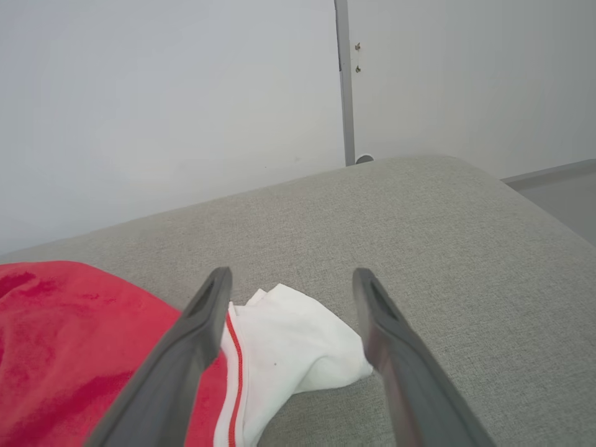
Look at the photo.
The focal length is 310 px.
Please estimate how far the spot at 71,287 lies from the spot at 547,336. Use cm. No need to be exact. Number only. -> 37
Which object lies further away from the lens, the spot at 66,369 or the spot at 71,287? -> spot at 71,287
Work out how far the spot at 237,97 is from the camera's viewpoint. Use cm. No need to be exact. Number only. -> 53
Depth of the spot at 346,416 from the viewer? Use cm. No need to be exact. Number only. -> 20
Check whether the distance from the camera to the spot at 131,364 exceeds 12 cm. Return a boolean. -> true
Does the gap between the lens and the spot at 547,336 exceed 30 cm? Return a boolean. -> false
How long would a straight line from the spot at 346,416 to the spot at 118,353 be? Use cm. No need to be exact. Number only. -> 16
How far away from the viewer does the spot at 118,353 sit? Use cm. No need to be exact. Number only. -> 21
